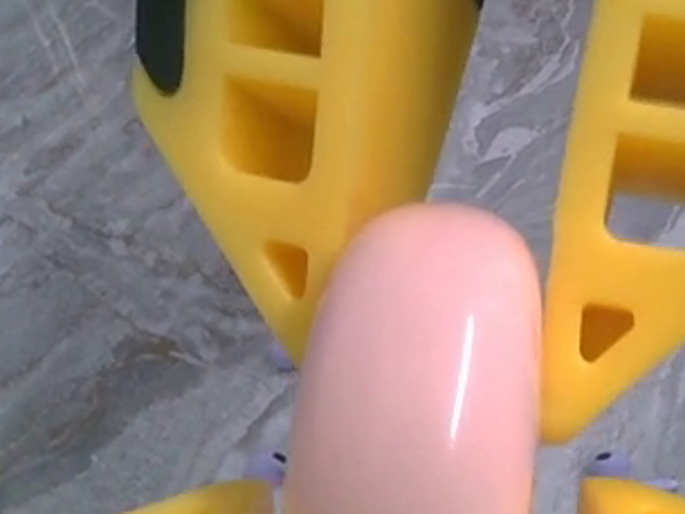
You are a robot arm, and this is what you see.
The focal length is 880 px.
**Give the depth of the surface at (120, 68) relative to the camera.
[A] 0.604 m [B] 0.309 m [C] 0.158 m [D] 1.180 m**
A

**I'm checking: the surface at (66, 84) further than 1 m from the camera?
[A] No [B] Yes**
A

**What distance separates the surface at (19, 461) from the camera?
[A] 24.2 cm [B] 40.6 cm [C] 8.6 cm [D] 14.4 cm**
B

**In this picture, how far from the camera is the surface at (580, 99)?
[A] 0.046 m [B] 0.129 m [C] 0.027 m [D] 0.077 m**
D

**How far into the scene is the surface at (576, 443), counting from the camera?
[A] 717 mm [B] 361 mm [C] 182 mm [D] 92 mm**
B

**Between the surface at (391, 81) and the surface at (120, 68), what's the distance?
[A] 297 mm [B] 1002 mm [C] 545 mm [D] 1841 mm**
C

